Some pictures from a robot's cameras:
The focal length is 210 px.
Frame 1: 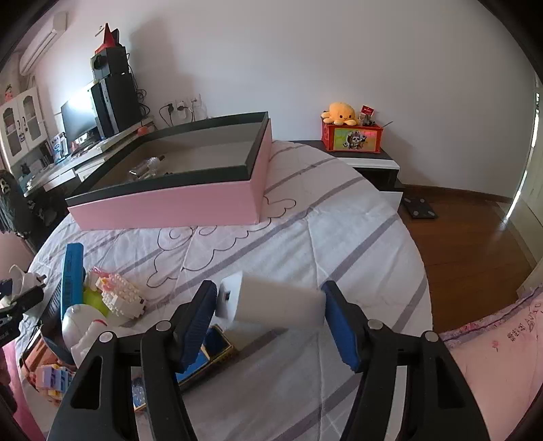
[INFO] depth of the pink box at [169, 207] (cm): 18.6
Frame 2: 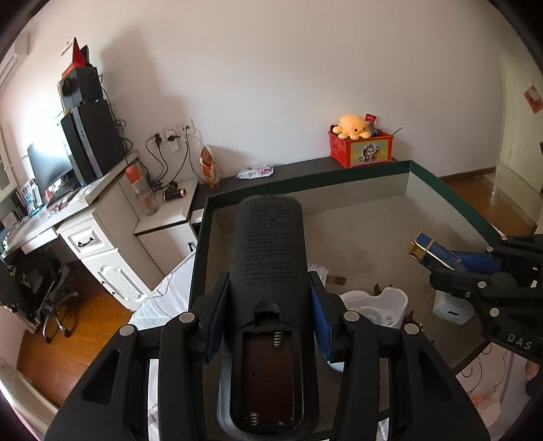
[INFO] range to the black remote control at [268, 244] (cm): 11.7
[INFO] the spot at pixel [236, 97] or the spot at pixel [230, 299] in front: spot at pixel [230, 299]
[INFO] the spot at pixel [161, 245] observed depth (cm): 91.7
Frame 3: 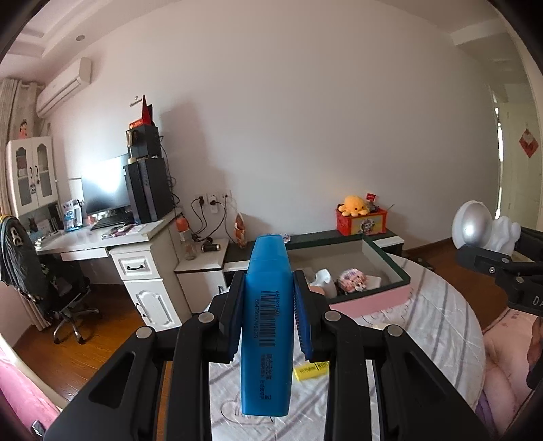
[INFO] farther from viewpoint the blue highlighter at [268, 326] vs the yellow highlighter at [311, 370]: yellow highlighter
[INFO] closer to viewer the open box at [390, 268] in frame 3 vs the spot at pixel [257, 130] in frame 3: open box at [390, 268] in frame 3
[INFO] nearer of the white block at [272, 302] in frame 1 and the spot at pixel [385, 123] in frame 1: white block at [272, 302] in frame 1
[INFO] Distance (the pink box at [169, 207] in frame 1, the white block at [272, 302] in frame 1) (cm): 14.6
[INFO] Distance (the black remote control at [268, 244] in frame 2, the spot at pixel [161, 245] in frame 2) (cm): 95.2
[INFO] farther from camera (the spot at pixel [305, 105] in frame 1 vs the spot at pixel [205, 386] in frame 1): spot at pixel [305, 105] in frame 1
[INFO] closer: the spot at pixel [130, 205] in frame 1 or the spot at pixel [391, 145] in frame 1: spot at pixel [130, 205] in frame 1
